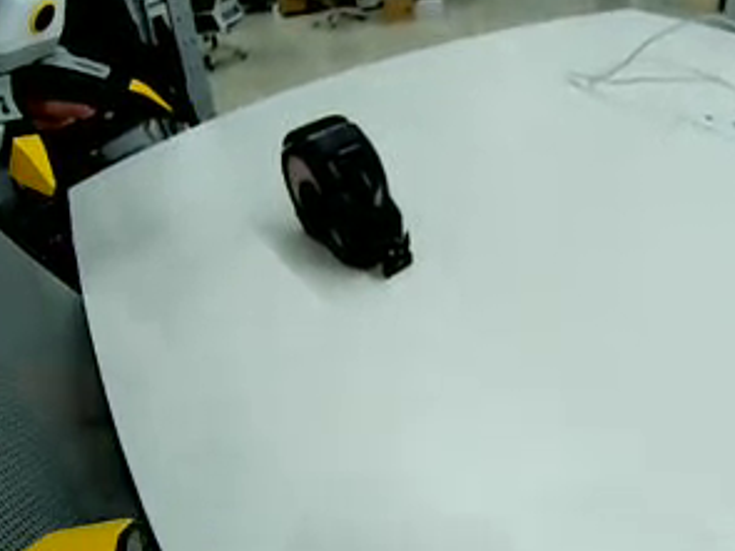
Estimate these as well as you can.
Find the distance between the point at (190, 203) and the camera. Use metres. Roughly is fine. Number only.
0.48
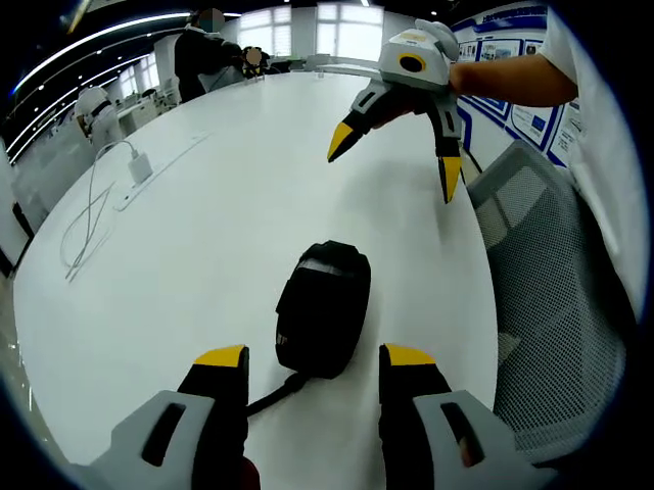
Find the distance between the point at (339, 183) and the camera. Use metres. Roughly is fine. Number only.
0.30
